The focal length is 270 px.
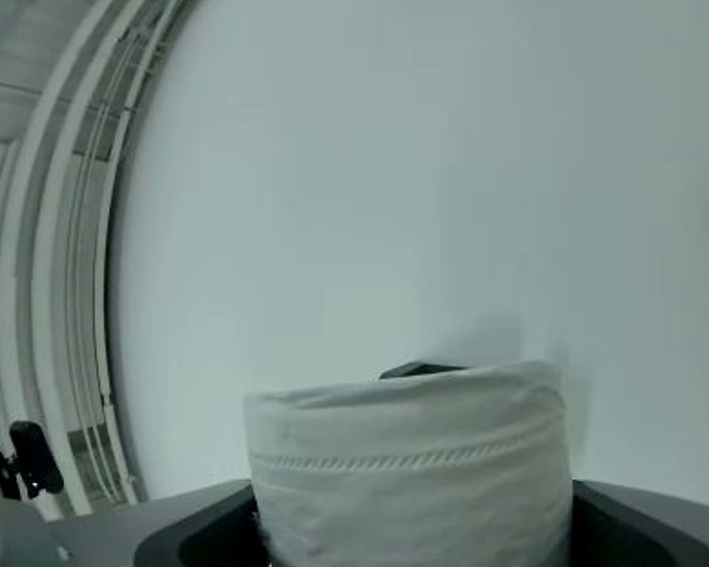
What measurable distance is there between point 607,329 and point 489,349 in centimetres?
13.1

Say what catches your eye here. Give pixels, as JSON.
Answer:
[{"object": "holder", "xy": [421, 369]}]

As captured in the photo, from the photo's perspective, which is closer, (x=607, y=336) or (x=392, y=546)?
(x=392, y=546)

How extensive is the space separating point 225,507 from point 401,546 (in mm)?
43

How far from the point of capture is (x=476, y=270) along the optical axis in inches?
10.99

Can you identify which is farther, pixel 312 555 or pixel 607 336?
pixel 607 336

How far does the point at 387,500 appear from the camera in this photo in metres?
0.046

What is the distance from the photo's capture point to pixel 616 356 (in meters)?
0.197

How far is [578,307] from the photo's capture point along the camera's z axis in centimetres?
22.4

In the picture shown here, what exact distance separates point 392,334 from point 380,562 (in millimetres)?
281

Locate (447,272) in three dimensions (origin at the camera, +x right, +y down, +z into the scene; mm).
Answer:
(101, -14, 294)

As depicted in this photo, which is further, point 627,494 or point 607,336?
point 607,336

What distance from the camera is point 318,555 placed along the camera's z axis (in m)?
0.046

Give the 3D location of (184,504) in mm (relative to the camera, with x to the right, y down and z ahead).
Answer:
(-44, 50, 50)

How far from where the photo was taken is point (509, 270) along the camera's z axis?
26.3 cm

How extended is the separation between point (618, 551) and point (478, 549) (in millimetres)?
33

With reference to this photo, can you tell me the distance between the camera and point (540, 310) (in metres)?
0.244

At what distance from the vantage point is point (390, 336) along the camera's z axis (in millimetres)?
319
